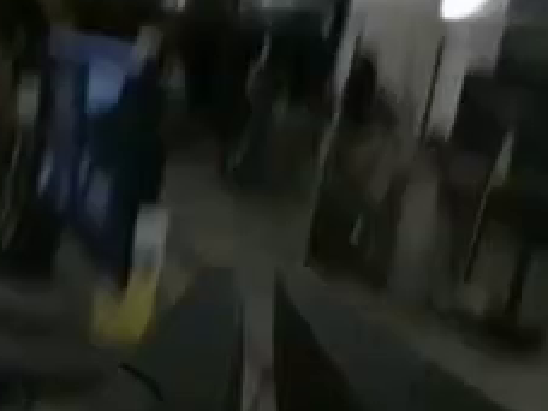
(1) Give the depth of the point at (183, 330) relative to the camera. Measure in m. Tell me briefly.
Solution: Seen from the camera, the point at (183, 330) lies at a depth of 0.08 m.
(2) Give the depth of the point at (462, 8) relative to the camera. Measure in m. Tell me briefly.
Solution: Seen from the camera, the point at (462, 8) lies at a depth of 3.64 m.
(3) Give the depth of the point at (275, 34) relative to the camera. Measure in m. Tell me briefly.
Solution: Seen from the camera, the point at (275, 34) lies at a depth of 3.74 m.
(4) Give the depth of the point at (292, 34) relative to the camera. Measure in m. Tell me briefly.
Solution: Seen from the camera, the point at (292, 34) lies at a depth of 3.75 m.
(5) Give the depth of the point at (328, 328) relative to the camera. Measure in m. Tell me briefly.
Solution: Seen from the camera, the point at (328, 328) lies at a depth of 0.09 m.
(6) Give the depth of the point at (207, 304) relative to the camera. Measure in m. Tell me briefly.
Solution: Seen from the camera, the point at (207, 304) lies at a depth of 0.09 m.
